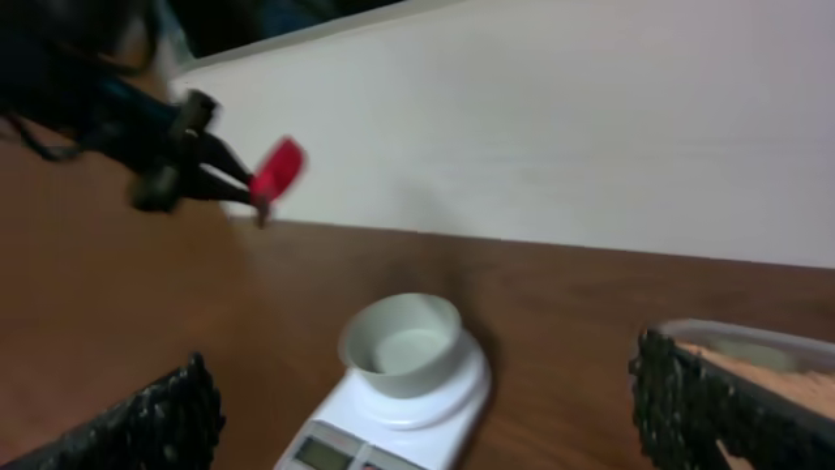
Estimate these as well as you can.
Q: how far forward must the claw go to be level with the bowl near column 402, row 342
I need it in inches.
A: 12.0 in.
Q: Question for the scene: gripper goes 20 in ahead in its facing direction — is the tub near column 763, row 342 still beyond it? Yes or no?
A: No.
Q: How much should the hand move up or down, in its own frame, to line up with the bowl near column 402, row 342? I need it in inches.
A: Down: 9.3 in.
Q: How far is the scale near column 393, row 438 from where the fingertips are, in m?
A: 0.333 m.
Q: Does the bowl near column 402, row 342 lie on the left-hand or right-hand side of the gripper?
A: Left.
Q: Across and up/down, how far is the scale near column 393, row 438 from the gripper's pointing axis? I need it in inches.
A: Left: 0.8 in / down: 10.3 in.
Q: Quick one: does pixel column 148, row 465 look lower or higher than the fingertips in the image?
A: Lower.
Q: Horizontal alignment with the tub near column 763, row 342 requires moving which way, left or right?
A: Right.
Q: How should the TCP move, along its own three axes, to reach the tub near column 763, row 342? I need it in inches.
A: Right: 11.1 in / down: 5.9 in / forward: 8.0 in.
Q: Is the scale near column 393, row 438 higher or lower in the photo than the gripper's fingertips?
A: Lower.
